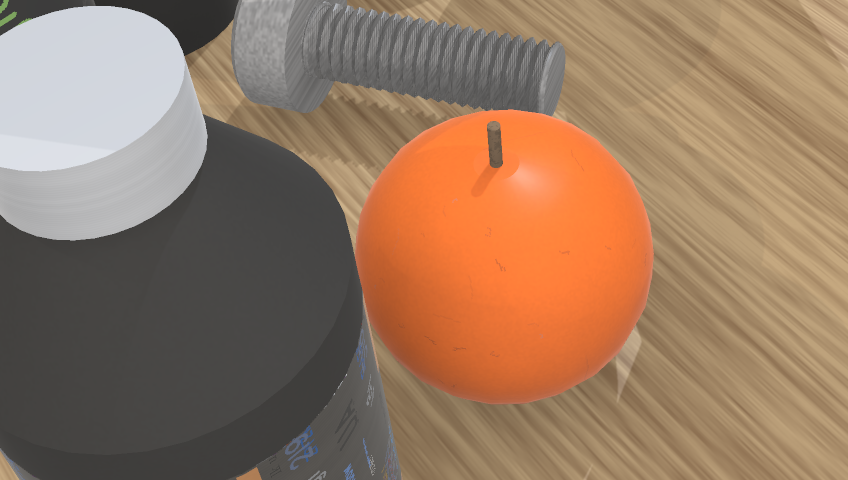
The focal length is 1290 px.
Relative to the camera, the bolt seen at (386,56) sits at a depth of 32 centimeters.
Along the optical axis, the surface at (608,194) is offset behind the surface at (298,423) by 6 centimeters.
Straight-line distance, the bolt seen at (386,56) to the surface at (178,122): 16 centimeters.
